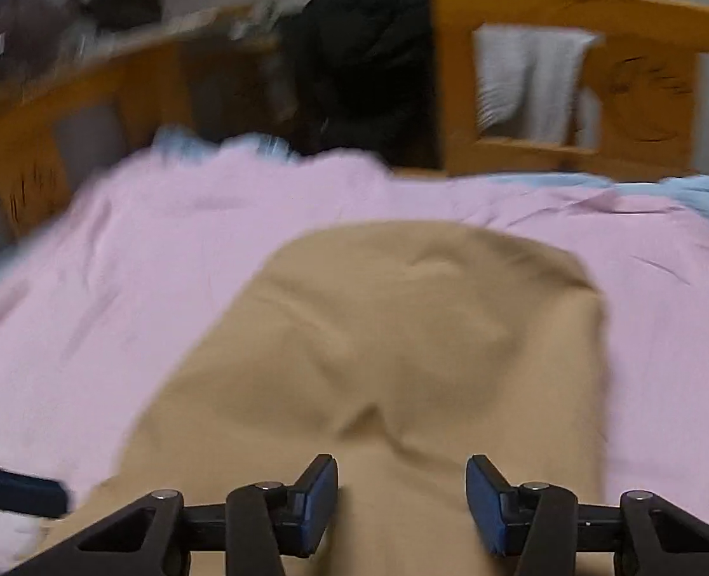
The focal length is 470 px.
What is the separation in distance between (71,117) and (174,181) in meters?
0.253

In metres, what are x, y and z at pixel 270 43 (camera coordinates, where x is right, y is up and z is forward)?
(-0.200, 0.559, 0.965)

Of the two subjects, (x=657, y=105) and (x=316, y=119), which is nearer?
(x=657, y=105)

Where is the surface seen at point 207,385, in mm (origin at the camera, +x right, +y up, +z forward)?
(-64, -40, 194)

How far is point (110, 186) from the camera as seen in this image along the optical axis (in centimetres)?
59.2

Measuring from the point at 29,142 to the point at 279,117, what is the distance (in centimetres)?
59.3

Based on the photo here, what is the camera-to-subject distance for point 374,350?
0.202m

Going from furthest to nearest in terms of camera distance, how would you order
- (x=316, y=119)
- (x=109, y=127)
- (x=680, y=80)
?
(x=316, y=119)
(x=109, y=127)
(x=680, y=80)

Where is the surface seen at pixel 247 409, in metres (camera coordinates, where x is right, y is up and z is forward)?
(-0.042, -0.046, 0.176)

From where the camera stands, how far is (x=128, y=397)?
0.288 m

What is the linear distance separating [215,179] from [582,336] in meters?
0.488

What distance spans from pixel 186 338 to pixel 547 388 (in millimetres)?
254

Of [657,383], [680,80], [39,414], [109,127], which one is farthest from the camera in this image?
[109,127]

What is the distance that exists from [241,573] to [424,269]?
0.195m

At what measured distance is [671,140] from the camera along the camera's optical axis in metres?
0.412

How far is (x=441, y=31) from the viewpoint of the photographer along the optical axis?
1.617ft

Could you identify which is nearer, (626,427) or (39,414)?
(626,427)

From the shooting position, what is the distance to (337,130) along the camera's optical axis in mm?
909

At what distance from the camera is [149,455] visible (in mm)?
162

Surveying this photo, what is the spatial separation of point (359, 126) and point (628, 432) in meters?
0.790

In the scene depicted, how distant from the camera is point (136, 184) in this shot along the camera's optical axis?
1.960 ft

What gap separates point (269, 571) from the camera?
2.36 inches

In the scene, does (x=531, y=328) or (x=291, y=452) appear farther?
(x=531, y=328)
